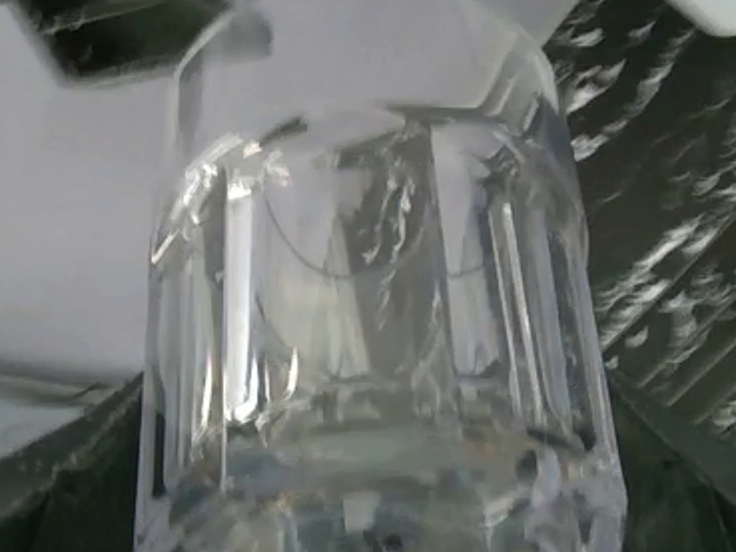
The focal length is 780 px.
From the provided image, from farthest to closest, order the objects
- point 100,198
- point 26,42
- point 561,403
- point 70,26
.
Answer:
point 100,198 > point 26,42 > point 70,26 > point 561,403

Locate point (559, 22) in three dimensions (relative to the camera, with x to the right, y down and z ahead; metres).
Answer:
(0.153, -0.202, 0.614)

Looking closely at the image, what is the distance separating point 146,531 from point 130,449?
0.034 feet

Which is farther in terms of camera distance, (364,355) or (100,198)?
(100,198)

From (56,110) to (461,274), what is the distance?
593 millimetres

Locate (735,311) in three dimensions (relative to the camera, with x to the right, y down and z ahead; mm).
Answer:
(212, 21, 442)

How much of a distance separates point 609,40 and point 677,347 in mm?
238

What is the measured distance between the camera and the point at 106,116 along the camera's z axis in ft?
2.069

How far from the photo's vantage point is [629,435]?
0.102 m

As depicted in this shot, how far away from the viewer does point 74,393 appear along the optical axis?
0.862 meters

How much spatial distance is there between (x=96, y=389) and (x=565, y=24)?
0.612m

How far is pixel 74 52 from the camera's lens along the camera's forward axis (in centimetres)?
28.2

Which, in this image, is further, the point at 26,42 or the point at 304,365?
the point at 26,42

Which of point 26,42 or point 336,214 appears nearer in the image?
point 336,214

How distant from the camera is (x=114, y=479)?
9.3 cm

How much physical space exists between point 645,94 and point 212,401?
0.500 m

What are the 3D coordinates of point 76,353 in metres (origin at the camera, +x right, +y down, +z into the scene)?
(-0.301, 0.080, 0.818)

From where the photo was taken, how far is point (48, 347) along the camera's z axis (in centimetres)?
80.0

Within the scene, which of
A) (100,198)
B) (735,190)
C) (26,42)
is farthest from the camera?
(100,198)

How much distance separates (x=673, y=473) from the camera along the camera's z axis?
0.284ft

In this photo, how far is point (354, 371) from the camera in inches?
3.76

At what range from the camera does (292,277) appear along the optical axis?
9.7 cm

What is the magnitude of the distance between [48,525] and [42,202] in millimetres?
653
